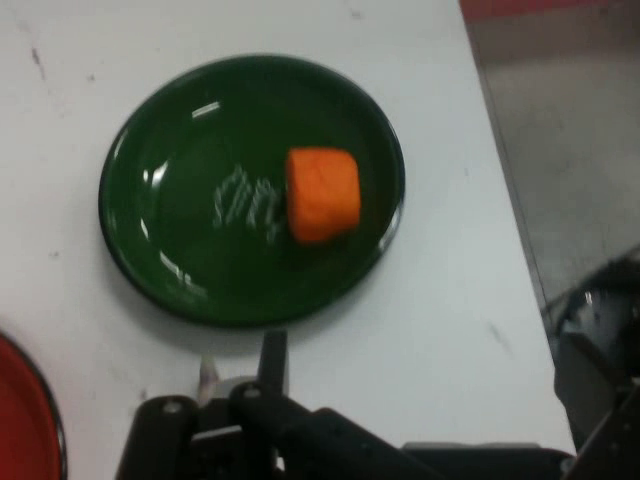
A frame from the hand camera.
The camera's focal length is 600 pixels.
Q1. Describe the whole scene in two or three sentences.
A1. A shiny dark green plate sits on a white tabletop with a chunky orange object on its right side. Part of a red dish with a dark rim shows at the lower left. Black gripper parts reach in along the bottom, and a grey floor is visible at the right.

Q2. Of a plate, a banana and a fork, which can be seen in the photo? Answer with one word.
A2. Plate

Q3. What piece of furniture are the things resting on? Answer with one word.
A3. Table

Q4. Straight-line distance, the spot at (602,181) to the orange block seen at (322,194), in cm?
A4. 81.4 centimeters

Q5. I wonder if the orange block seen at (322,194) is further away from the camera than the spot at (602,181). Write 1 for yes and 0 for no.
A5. 0

